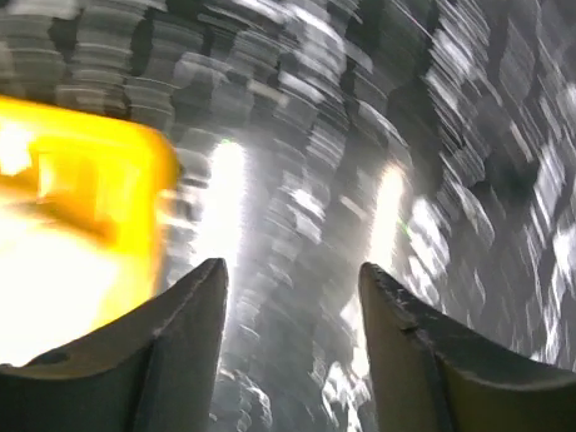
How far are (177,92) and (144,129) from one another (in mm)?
60

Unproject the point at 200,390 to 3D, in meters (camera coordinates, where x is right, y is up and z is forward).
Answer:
(-0.020, -0.041, 0.116)

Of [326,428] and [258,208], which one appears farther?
[326,428]

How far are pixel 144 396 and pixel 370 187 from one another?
0.837 feet

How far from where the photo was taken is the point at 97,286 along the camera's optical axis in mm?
227

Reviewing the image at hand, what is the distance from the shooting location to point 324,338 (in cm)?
32.6

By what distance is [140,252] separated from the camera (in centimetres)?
22.4

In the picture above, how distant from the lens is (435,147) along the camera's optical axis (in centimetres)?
32.3

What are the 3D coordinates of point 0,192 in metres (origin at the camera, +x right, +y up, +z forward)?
(-0.127, 0.011, 0.216)

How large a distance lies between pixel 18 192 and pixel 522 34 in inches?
12.63

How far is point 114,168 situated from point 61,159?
25 millimetres

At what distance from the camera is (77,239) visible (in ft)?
0.73

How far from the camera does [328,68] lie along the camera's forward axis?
11.43 inches

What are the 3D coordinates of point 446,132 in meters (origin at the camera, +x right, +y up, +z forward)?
(0.106, 0.056, 0.323)

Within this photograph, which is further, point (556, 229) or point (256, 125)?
point (556, 229)

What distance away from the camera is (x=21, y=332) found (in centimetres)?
23.0

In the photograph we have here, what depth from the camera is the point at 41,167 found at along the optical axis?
21.8cm

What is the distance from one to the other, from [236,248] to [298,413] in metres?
0.13

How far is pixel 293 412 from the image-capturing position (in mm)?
329

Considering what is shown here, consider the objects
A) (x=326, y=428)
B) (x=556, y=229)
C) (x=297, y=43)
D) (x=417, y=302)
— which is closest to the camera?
(x=417, y=302)

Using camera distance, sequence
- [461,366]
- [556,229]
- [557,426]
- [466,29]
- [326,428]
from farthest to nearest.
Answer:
[556,229]
[326,428]
[466,29]
[461,366]
[557,426]

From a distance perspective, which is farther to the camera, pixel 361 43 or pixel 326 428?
pixel 326 428

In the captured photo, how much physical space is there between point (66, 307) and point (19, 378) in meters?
0.20
